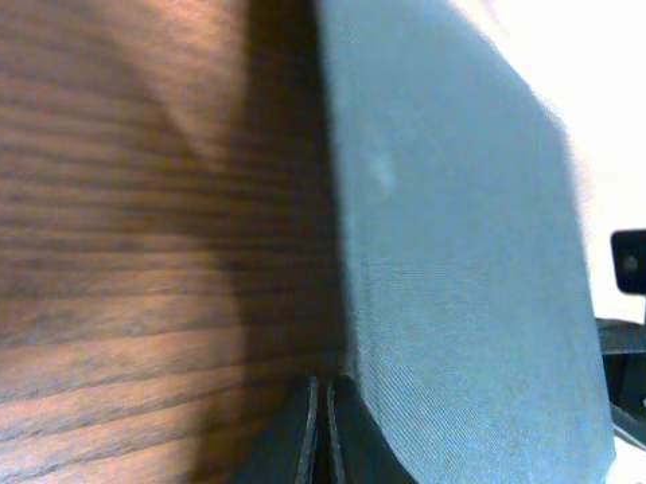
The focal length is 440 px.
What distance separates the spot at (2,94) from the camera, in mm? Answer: 99 mm
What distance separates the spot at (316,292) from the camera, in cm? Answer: 17.9 cm
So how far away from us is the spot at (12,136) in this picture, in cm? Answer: 10.1 cm
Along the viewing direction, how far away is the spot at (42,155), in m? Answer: 0.105 m
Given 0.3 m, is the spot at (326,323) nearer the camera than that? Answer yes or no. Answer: yes
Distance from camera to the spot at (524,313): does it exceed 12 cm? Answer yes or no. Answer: yes
